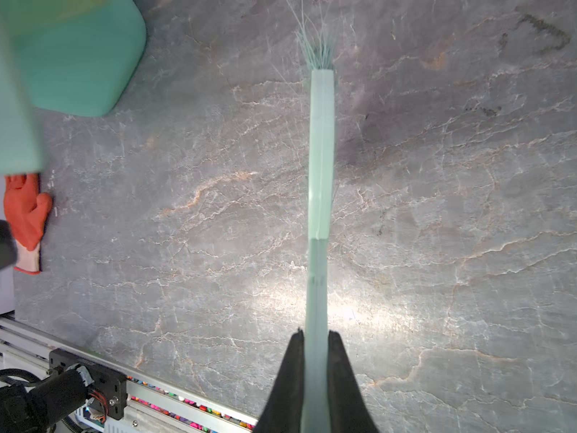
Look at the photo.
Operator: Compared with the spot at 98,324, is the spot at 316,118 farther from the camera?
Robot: no
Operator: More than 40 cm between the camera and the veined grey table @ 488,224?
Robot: no
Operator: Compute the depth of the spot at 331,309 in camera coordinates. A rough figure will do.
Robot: That's 28 cm.
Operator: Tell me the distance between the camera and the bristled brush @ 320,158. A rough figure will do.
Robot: Roughly 10 cm from the viewpoint.
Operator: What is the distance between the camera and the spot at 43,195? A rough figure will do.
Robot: Somewhere near 49 cm.
